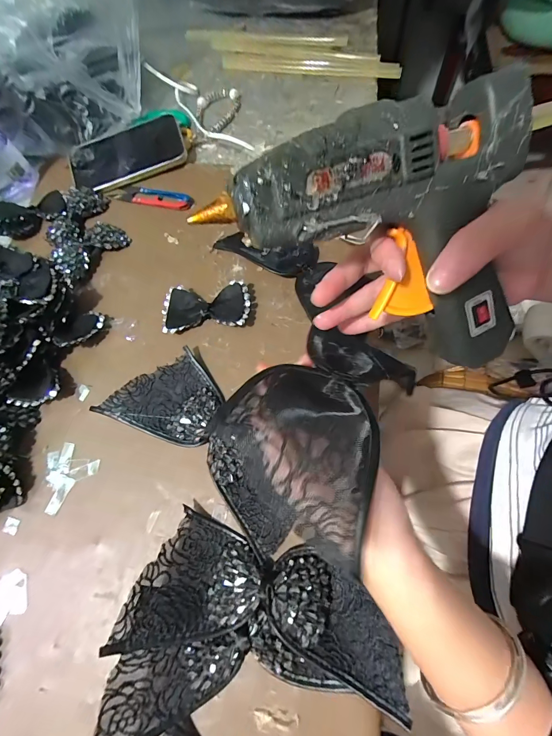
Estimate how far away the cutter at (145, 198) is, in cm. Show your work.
Edges: (111, 191), (193, 204)
Physical size across the line of sight: about 10.9 cm
Apparent size = sqrt((193 - 111)^2 + (204 - 191)^2) = 83 px
Focal length: about 330 px
Distance = focal length * physical size / apparent size = 330 * 10.9 / 83 = 43.3 cm
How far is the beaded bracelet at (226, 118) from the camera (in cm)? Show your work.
Edges: (196, 107), (240, 107)
Physical size across the line of sight: about 6.5 cm
Apparent size = 240 - 196 = 44 px
Distance = focal length * physical size / apparent size = 330 * 6.5 / 44 = 48.8 cm
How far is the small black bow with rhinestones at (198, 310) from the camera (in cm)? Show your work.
Edges: (162, 311), (253, 303)
Physical size across the line of sight: about 10.0 cm
Apparent size = sqrt((253 - 162)^2 + (311 - 303)^2) = 91 px
Distance = focal length * physical size / apparent size = 330 * 10.0 / 91 = 36.3 cm
